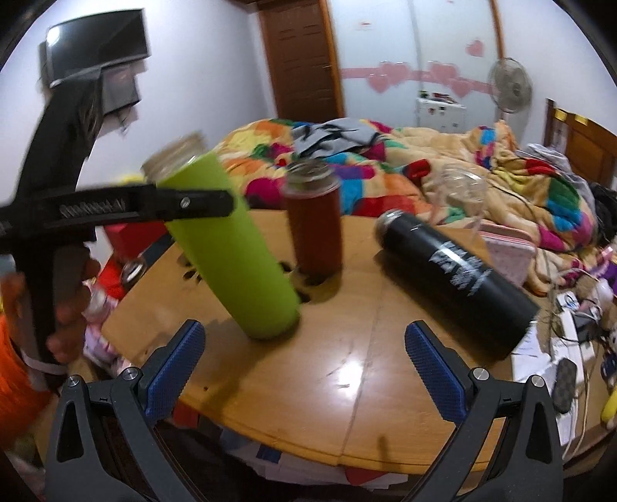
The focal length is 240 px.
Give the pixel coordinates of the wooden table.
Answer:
[347, 371]

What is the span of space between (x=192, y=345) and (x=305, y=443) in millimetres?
129

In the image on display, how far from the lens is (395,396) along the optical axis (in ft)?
0.547

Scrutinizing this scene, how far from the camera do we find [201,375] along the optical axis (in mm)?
201

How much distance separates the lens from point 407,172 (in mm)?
602

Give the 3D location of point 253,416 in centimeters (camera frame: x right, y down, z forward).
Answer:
(-4.3, 13.7, 16.7)

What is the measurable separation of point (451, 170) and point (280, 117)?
9.839 ft

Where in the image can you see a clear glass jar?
(461, 193)

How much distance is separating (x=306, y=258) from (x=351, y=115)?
2148 mm

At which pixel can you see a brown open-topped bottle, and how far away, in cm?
[314,220], 23.2 cm

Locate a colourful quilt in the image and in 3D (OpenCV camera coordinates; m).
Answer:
(347, 155), at (0.141, -0.320, 0.699)

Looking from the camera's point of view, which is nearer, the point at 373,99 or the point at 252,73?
the point at 373,99

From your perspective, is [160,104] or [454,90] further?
[454,90]

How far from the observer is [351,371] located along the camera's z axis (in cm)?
19.2

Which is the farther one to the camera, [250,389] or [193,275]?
[193,275]

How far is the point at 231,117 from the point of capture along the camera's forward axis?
198.0cm

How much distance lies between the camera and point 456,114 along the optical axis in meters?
1.205

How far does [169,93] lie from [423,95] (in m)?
1.880

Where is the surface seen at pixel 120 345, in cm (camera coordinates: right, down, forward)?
(-24.3, 11.8, 23.2)

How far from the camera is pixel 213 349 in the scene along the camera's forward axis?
22.5cm

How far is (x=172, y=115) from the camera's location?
4.347 ft

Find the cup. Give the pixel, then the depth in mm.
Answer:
(235, 251), 170 mm

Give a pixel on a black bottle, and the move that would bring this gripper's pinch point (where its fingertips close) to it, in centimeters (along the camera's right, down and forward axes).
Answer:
[455,278], offset (14.0, -1.6, 5.8)
